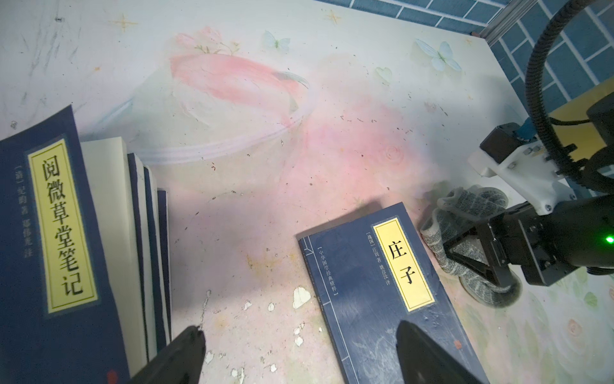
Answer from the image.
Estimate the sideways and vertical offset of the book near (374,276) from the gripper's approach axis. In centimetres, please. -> right: 7.8 cm, down: 7.8 cm
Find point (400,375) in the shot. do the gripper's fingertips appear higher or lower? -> higher
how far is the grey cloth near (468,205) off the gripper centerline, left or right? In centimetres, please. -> right: 21.9 cm
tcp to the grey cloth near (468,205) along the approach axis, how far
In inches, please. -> about 7.4 in
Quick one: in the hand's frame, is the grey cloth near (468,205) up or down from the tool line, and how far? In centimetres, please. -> down: 4.0 cm
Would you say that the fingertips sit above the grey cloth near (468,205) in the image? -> no
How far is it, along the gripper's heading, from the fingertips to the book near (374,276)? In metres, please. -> about 0.109 m
